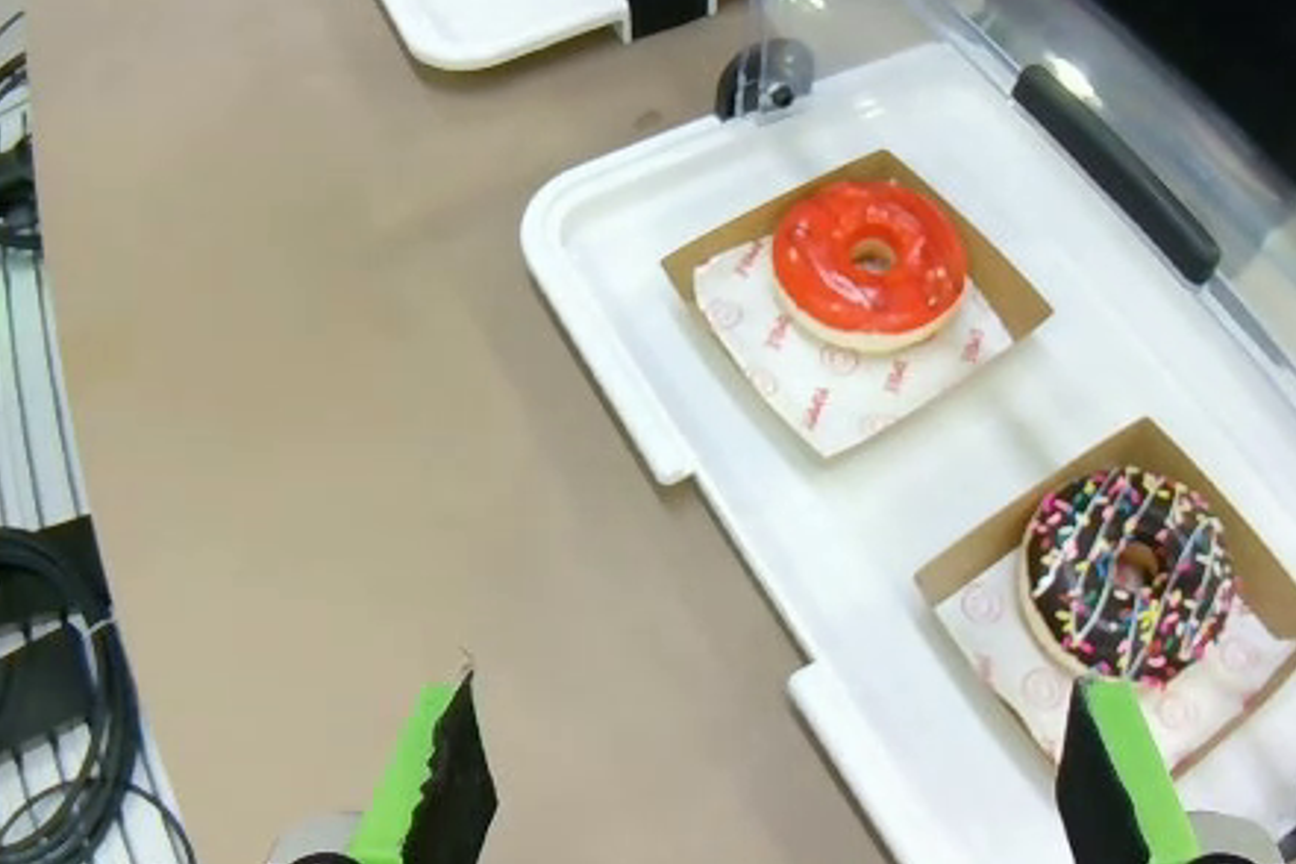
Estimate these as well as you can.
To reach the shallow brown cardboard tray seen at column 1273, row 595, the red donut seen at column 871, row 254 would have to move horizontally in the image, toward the right.
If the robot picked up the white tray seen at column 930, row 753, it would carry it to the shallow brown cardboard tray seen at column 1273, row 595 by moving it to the right in the frame.
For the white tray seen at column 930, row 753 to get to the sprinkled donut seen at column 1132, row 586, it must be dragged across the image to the right.
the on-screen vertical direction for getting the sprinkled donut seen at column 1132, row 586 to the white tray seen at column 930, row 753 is down
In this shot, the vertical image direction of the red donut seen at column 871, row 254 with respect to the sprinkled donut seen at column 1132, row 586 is up.
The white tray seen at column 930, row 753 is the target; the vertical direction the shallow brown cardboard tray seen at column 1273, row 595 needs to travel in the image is down.
